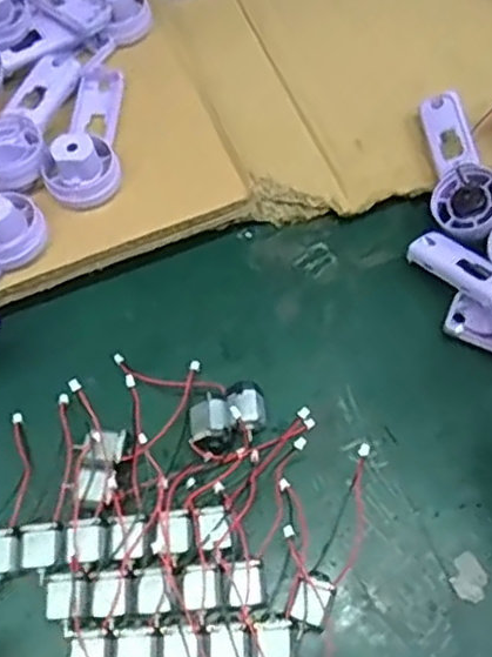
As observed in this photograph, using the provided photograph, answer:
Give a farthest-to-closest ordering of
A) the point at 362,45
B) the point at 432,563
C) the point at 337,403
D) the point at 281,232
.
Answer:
1. the point at 362,45
2. the point at 281,232
3. the point at 337,403
4. the point at 432,563

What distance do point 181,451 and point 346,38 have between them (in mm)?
296

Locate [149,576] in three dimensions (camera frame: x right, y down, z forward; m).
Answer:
(-0.043, 0.111, 0.332)

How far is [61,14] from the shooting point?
0.440 metres

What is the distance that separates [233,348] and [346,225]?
0.101 m

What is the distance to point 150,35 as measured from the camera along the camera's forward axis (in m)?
0.465

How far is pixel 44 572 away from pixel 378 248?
24.6 centimetres

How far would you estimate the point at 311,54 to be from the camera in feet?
1.600

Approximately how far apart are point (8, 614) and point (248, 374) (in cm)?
16.1

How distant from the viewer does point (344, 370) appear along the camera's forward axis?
1.285ft

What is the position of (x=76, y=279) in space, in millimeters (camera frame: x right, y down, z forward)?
(-90, -26, 404)

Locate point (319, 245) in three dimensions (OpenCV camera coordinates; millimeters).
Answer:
(42, -47, 426)

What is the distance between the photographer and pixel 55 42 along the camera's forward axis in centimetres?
43.9

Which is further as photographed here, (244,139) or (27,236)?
(244,139)

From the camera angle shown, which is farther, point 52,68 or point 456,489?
point 52,68

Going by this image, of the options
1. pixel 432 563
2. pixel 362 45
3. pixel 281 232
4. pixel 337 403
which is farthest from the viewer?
pixel 362 45

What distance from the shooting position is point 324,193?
1.407 ft

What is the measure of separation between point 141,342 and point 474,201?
0.198 metres

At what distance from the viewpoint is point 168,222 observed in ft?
1.326

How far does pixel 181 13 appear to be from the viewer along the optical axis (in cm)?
47.6

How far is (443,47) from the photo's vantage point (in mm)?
482

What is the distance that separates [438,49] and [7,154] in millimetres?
276

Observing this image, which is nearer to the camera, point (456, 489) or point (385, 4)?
point (456, 489)
